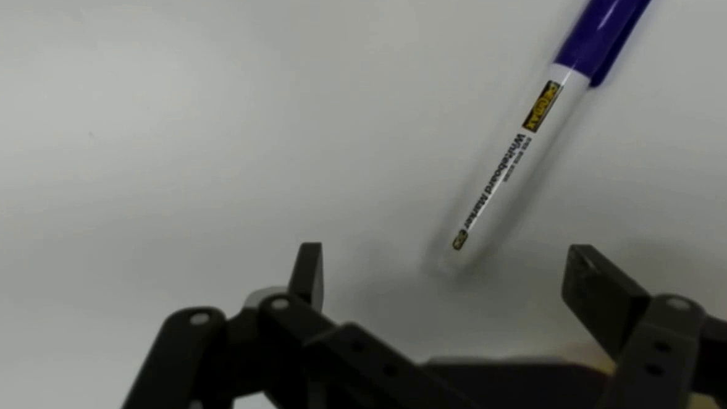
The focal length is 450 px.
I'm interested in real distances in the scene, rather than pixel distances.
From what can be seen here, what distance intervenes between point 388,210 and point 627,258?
0.103m

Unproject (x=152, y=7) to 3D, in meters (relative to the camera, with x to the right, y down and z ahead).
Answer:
(-0.098, -0.092, 0.211)

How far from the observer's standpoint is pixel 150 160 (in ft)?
0.753

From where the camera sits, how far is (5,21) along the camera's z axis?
230mm

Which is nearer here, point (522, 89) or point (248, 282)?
point (522, 89)

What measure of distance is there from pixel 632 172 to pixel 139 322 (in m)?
0.258

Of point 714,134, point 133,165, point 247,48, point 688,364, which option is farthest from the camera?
point 133,165

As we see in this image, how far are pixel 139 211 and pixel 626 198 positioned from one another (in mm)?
231

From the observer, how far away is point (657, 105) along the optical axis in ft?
0.577

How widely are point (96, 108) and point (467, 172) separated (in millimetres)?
187

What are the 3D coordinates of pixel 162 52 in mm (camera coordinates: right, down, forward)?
(-95, -72, 215)

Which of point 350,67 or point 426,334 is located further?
point 426,334

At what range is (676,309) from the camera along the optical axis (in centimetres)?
11.3

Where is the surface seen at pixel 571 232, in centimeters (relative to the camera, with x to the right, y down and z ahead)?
(8.9, 1.2, 19.4)

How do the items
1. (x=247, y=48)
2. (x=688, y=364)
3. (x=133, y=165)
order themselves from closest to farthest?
(x=688, y=364)
(x=247, y=48)
(x=133, y=165)

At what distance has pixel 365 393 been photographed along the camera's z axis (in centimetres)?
8.1

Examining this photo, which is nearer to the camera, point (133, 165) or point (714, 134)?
point (714, 134)

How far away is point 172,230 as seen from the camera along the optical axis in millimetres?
236

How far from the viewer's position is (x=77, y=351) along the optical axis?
0.886ft

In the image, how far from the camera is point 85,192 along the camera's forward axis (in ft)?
0.796

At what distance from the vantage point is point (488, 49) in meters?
0.184

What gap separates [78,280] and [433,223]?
204mm

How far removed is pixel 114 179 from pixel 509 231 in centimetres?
19.9
